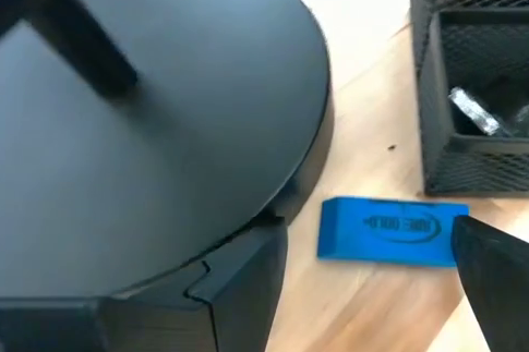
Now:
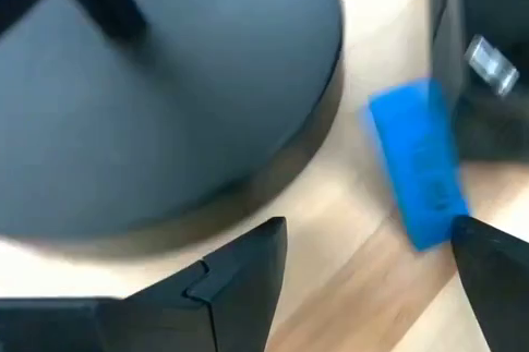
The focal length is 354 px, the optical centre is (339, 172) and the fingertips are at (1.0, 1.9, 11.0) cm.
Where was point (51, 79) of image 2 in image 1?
[49, 139]
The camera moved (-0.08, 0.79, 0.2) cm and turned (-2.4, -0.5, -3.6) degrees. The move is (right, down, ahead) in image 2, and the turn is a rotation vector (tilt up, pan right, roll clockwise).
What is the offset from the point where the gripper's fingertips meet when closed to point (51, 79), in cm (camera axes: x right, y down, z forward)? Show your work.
Same point in image 1: (49, 139)
Lens distortion: small
Corrected for the turn = (49, 139) rotated by (2.4, 0.5, 3.6) degrees = (56, 106)
Disparity in y = 106 - 79 = 27 px
Pixels from centre = 106 - 172 = -66 px
Depth = (focal length × move down - pixels from centre × move ahead) / disparity = (354 × 0.79 - (-66) × 0.2) / 27 = (279.66 - (-13.2)) / 27 = 292.86 / 27 = 10.8 cm
Right of the camera = (x - centre x) × depth / focal length = (51 - 339) × 10.8 / 354 = -8.8 cm
Down from the camera = (y - centre y) × depth / focal length = (79 - 172) × 10.8 / 354 = -2.8 cm
From the fingertips = (right, down, depth) - fingertips = (-8.8, -2.8, 10.8) - (1.0, 1.9, 11.0) = (-9.8, -4.7, -0.2) cm
Between the fingers? no
